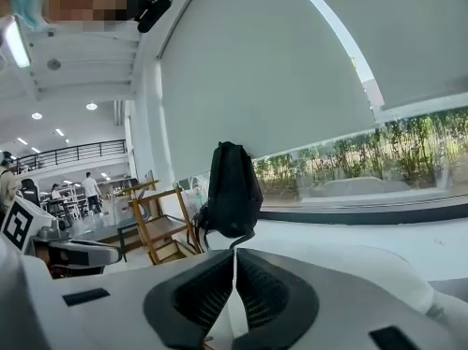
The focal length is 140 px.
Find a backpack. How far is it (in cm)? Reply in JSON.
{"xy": [232, 190], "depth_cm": 68.1}
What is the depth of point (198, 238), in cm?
77.4
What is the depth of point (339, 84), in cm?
37.5
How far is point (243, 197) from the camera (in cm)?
63.9
